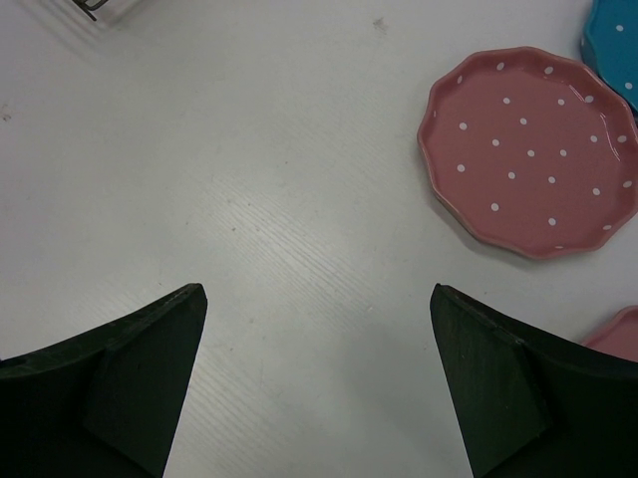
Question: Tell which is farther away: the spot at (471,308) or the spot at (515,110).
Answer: spot at (515,110)

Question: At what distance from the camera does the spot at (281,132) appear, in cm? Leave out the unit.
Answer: 34.6

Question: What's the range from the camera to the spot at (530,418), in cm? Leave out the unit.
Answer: 7.8

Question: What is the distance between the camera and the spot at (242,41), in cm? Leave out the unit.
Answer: 36.8

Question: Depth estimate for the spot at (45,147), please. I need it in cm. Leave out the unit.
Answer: 33.9

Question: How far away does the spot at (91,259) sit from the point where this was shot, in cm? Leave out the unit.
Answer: 31.7

